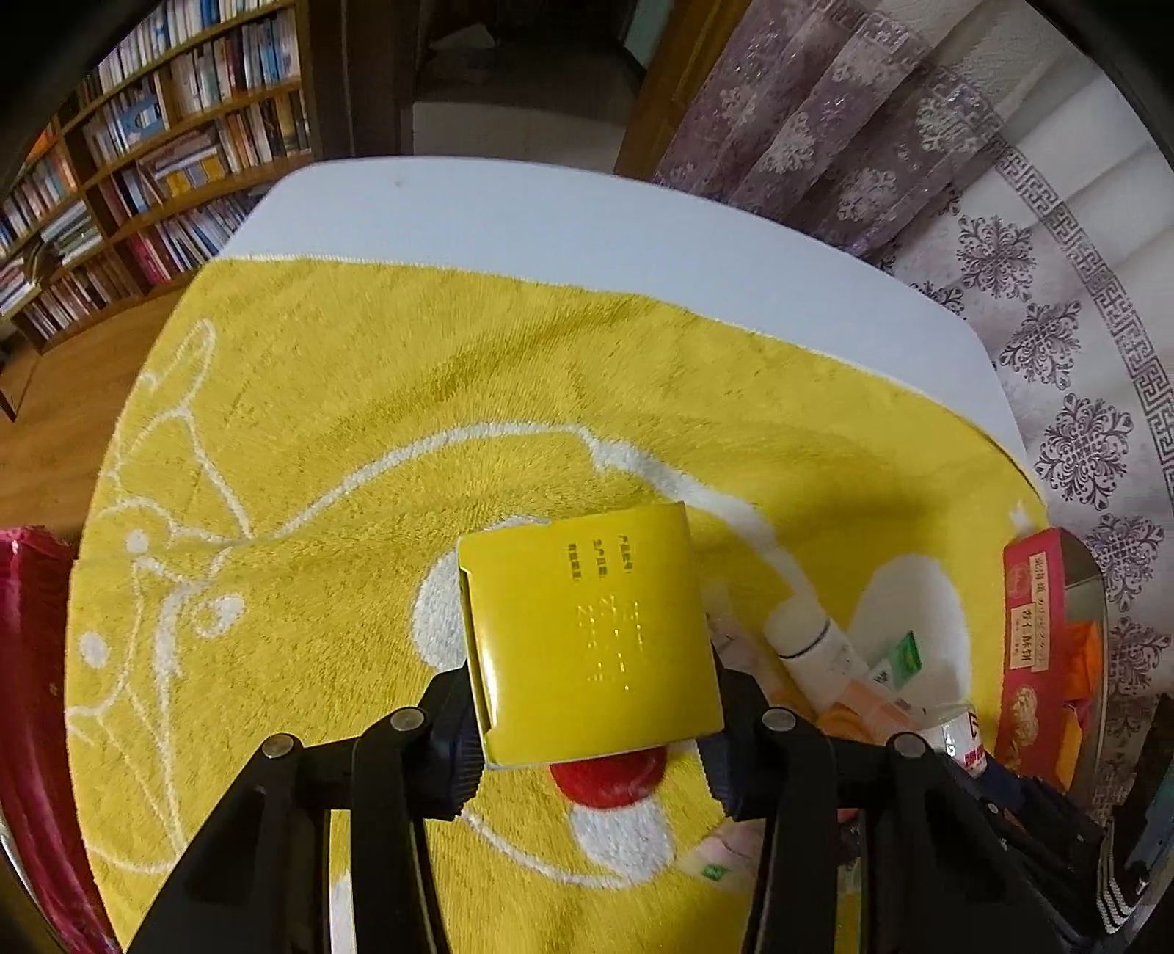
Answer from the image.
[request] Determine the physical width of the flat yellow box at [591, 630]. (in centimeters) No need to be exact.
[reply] 5 centimeters or so.
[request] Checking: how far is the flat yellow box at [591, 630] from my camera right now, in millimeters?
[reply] I'd say 79 millimeters.
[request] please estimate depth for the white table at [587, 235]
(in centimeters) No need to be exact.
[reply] It's about 26 centimeters away.
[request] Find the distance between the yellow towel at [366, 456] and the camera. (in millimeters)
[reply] Close to 178 millimeters.
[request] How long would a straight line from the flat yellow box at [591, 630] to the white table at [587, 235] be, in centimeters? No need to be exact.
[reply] I'd say 28 centimeters.
